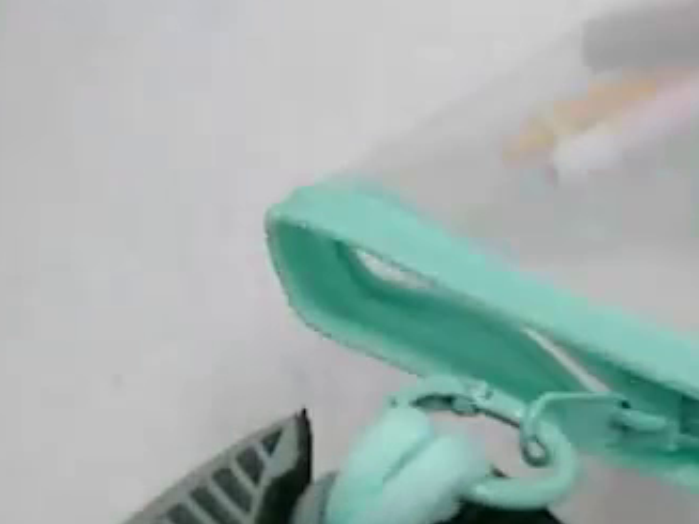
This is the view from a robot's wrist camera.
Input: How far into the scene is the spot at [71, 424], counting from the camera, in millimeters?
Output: around 372 mm
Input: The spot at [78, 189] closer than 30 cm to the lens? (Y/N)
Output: N
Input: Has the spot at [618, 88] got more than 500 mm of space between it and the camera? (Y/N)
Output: N
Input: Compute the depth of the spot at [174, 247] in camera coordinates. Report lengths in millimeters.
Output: around 368 mm
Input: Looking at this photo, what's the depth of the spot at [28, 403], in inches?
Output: around 15.0 in
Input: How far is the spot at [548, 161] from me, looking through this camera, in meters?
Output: around 0.319 m
